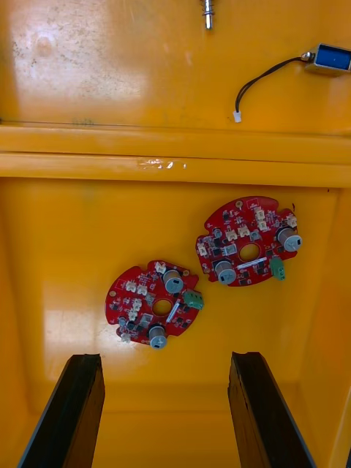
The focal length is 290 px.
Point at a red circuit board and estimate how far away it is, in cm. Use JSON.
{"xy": [237, 224], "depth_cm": 24.7}
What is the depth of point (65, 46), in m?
0.218
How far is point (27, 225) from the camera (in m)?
0.258
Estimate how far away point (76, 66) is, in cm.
22.2
